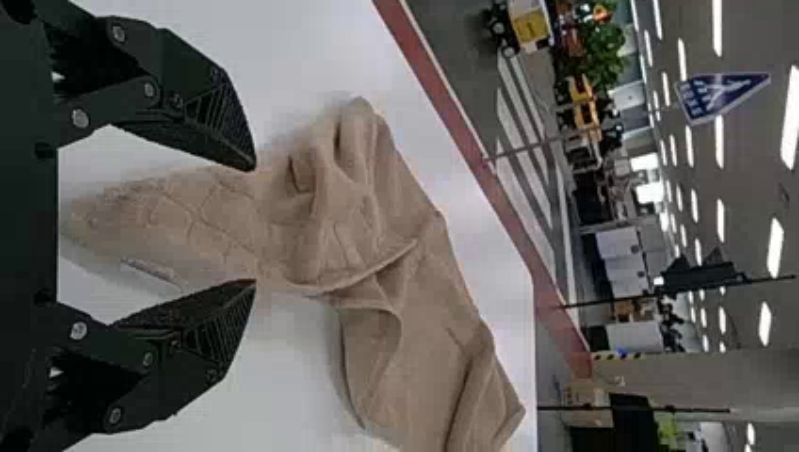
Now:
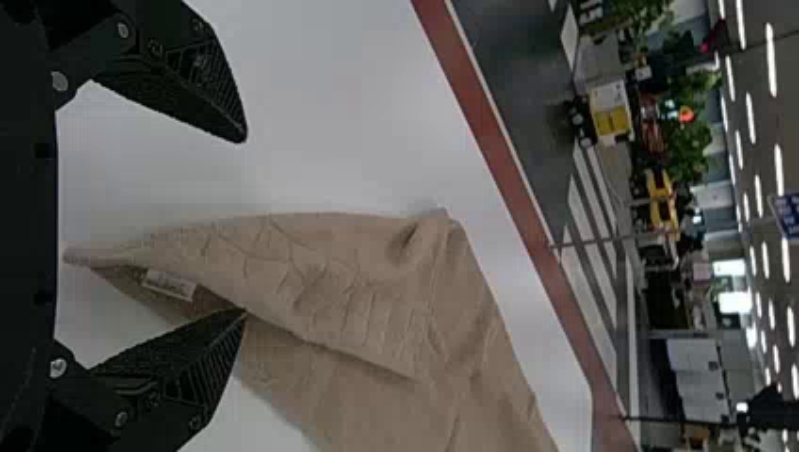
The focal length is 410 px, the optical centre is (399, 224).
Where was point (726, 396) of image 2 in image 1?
[646, 273]
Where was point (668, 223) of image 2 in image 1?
[590, 125]
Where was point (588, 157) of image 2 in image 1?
[512, 67]
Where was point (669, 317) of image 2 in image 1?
[597, 212]
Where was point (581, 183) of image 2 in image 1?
[508, 94]
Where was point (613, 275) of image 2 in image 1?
[545, 180]
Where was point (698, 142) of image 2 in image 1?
[612, 44]
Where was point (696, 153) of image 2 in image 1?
[611, 54]
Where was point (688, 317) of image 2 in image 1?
[612, 210]
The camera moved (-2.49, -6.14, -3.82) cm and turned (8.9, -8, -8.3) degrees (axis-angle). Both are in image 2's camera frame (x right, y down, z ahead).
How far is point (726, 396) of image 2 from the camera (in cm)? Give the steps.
In image 1: (646, 273)
Lens distortion: small
Corrected for the turn = (646, 273) rotated by (-8.9, 8, 8.3) degrees = (728, 394)
Parallax in x = 728 - 726 = 2 px, too small to triangulate
Depth by eye ~ 691.0 cm
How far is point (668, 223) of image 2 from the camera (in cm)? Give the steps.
In image 1: (590, 125)
Lens distortion: small
Corrected for the turn = (590, 125) rotated by (-8.9, 8, 8.3) degrees = (669, 219)
Parallax in y = 219 - 223 = -4 px, too small to triangulate
Depth by eye ~ 738.3 cm
